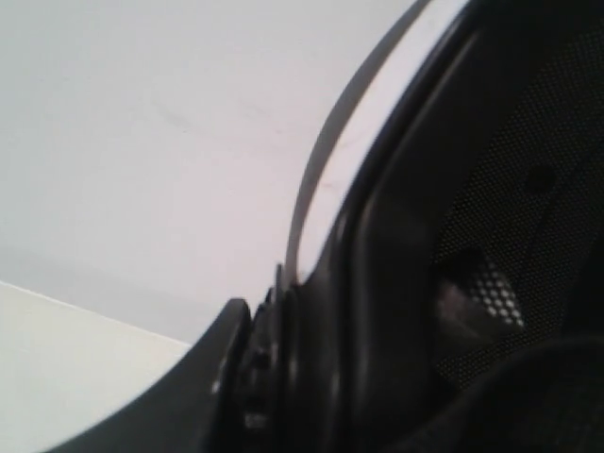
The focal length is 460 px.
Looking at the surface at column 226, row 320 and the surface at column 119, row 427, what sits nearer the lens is the surface at column 119, row 427.
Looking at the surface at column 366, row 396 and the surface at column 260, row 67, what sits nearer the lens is the surface at column 366, row 396.
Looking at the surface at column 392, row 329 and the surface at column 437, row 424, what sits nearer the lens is the surface at column 437, row 424.
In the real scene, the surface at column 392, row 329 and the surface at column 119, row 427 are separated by 4.9 cm, point to point.
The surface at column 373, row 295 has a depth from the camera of 8.9 cm.
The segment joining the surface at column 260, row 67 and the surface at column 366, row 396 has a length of 41.5 cm.
